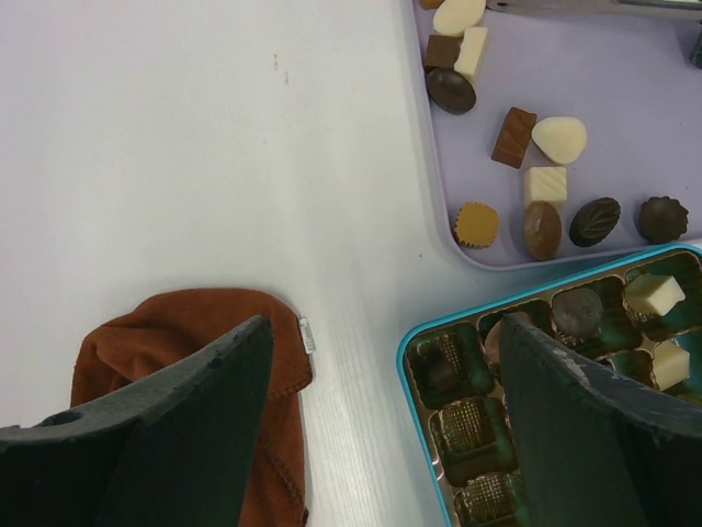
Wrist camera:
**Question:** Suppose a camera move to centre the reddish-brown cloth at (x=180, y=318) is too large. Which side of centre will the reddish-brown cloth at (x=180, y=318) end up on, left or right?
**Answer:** right

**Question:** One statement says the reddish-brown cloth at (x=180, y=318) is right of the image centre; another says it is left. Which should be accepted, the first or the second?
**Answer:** the second

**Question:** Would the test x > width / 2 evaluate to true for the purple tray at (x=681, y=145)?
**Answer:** yes

